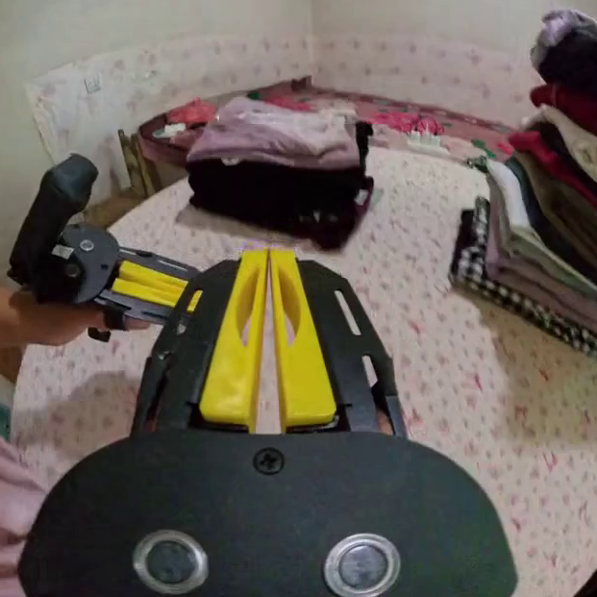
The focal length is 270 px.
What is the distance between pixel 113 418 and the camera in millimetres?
350

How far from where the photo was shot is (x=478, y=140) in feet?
5.110

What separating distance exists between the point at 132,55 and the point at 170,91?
487 mm

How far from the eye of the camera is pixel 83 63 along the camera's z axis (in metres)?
1.027

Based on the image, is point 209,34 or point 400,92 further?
point 400,92

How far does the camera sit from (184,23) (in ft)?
4.391

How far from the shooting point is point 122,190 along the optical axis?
6.137 ft

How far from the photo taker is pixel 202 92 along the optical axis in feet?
6.254

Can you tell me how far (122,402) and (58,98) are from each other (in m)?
2.222

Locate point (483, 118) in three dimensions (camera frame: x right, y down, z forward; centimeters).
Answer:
(201.4, -173.9, 204.5)

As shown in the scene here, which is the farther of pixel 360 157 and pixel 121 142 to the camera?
pixel 121 142

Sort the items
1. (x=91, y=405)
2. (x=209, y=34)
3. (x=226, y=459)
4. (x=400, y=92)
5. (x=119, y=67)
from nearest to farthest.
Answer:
(x=226, y=459), (x=91, y=405), (x=119, y=67), (x=209, y=34), (x=400, y=92)

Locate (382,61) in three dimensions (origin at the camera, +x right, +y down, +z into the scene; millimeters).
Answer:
(1039, -2555, 2176)

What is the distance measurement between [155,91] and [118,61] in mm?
426

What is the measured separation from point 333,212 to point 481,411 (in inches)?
18.89

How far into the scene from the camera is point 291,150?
0.517m

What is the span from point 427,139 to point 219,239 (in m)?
1.302

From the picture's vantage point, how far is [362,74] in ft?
7.840

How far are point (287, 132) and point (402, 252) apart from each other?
0.381m

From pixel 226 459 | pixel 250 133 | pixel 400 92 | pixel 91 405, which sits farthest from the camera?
pixel 400 92

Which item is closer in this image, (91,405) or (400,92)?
(91,405)

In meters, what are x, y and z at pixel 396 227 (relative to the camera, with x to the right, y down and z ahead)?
(0.258, -0.176, 0.662)

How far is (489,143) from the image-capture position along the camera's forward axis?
5.120 feet
